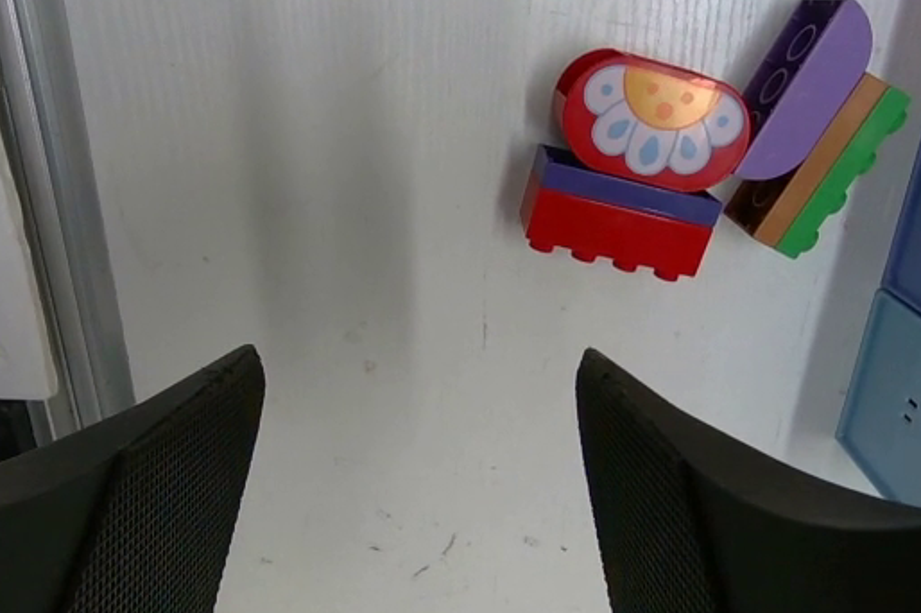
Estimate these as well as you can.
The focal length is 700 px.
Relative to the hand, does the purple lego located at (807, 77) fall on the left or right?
Pretty sure it's right.
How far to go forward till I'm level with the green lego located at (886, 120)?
Around 107 mm to go.
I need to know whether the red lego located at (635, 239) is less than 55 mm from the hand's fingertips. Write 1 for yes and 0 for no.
0
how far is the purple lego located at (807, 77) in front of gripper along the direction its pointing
Roughly 114 mm ahead of the tips.
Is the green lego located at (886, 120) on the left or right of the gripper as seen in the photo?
The answer is right.
